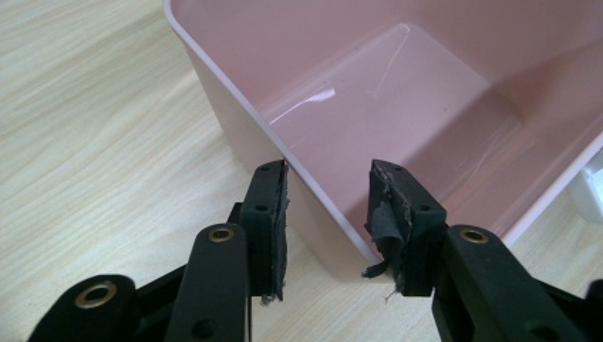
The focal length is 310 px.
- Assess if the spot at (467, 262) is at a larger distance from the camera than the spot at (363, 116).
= No.
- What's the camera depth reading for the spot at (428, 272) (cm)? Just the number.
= 7.6
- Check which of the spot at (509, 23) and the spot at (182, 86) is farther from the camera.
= spot at (182, 86)
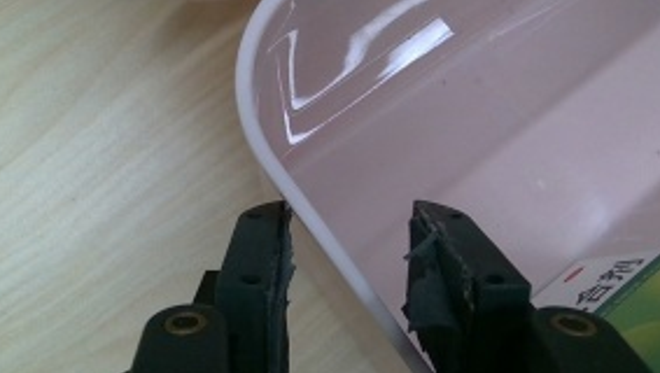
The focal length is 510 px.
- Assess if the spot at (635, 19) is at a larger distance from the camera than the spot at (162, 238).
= Yes.
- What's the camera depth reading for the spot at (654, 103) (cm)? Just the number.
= 23.9
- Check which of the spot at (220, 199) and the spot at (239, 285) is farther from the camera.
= spot at (220, 199)
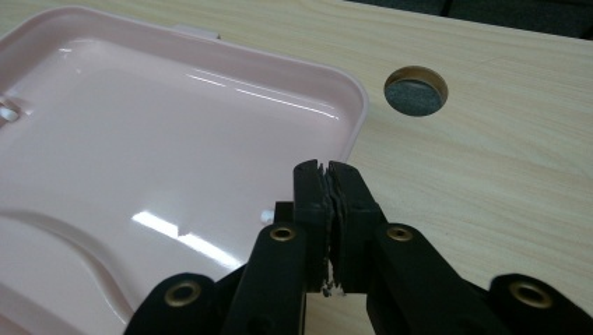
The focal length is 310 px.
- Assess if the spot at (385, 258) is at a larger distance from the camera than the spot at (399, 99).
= No.
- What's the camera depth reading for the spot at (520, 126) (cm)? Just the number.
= 22.3
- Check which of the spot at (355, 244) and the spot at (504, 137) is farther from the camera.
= spot at (504, 137)
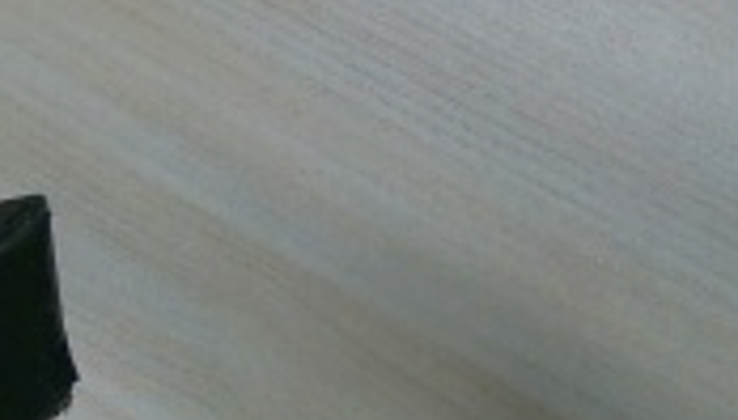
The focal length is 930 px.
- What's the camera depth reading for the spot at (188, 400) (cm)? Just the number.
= 15.3
